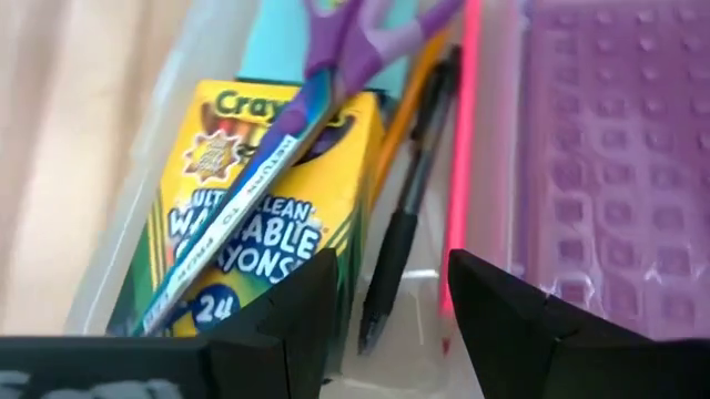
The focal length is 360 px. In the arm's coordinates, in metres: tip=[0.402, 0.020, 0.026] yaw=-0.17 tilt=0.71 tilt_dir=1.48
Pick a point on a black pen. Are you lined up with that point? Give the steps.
Black pen: at (402, 261)
Spot straight below the gripper: (389, 276)
Gap right in the picture ~ 0.005 m
Gap up in the picture ~ 0.006 m
Picture right, in the arm's axes = (cos(yaw), sin(yaw)) = (cos(-0.17), sin(-0.17)) = (0.986, -0.169)
Picture up, in the arm's axes = (-sin(yaw), cos(yaw)) = (0.169, 0.986)
Move = gap right * picture right + gap up * picture up = 0.005 * (0.986, -0.169) + 0.006 * (0.169, 0.986) = (0.006, 0.005) m
Goal = tip + move = (0.402, 0.020) + (0.006, 0.005) = (0.408, 0.025) m
Distance to move = sqrt(0.006**2 + 0.005**2) = 0.008 m
Lined up (within 0.02 m)? 0.008 < 0.02, so yes
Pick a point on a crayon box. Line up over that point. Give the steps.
Crayon box: at (240, 239)
Spot straight below the gripper: (389, 276)
Gap right in the picture ~ -0.048 m
Gap up in the picture ~ 0.007 m
Picture right, in the arm's axes = (cos(yaw), sin(yaw)) = (cos(-0.17), sin(-0.17)) = (0.986, -0.169)
Picture up, in the arm's axes = (-sin(yaw), cos(yaw)) = (0.169, 0.986)
Move = gap right * picture right + gap up * picture up = -0.048 * (0.986, -0.169) + 0.007 * (0.169, 0.986) = (-0.046, 0.015) m
Goal = tip + move = (0.402, 0.020) + (-0.046, 0.015) = (0.356, 0.035) m
Distance to move = sqrt((-0.046)**2 + 0.015**2) = 0.048 m
Lined up before moving (within 0.02 m)? 0.048 >= 0.02, so no
